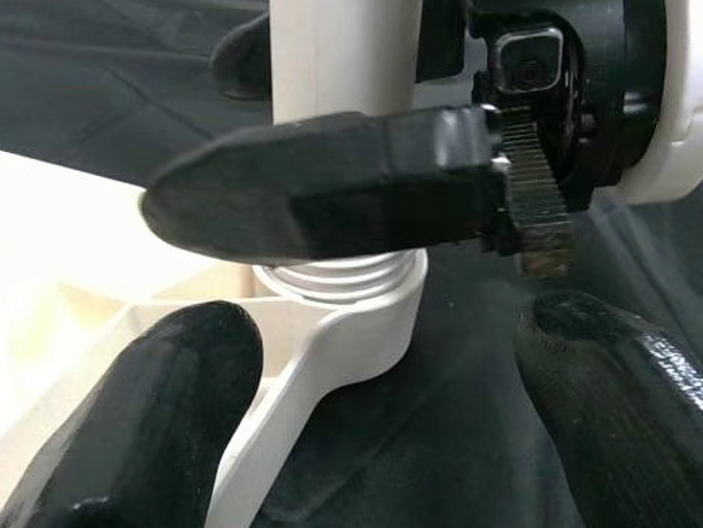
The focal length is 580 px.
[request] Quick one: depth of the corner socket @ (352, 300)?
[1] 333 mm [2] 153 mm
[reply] [2] 153 mm
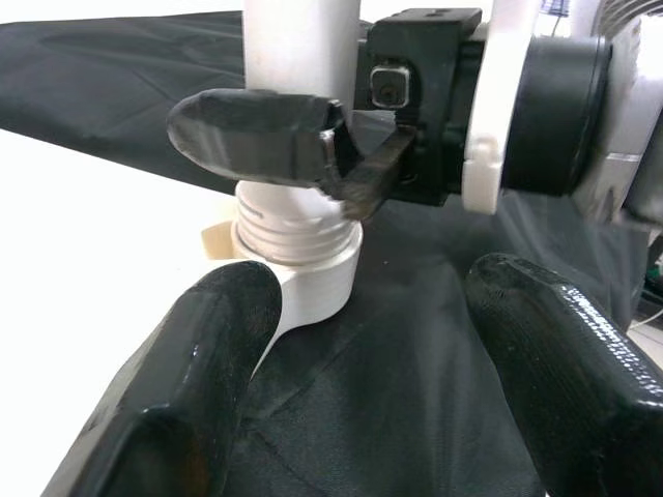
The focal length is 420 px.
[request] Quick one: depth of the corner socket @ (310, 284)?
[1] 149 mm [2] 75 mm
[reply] [1] 149 mm
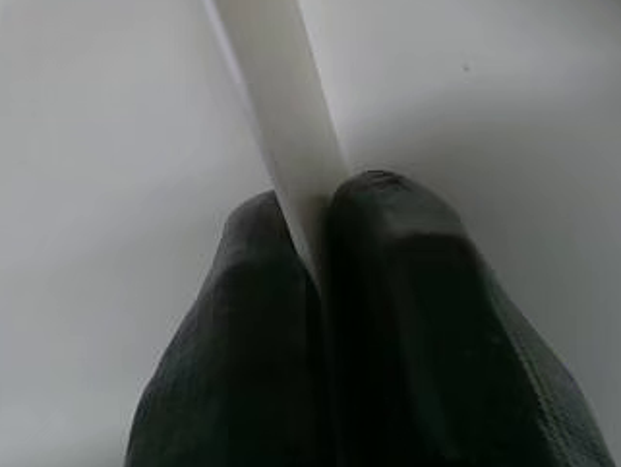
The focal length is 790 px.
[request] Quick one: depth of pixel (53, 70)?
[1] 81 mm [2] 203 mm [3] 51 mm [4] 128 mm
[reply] [4] 128 mm
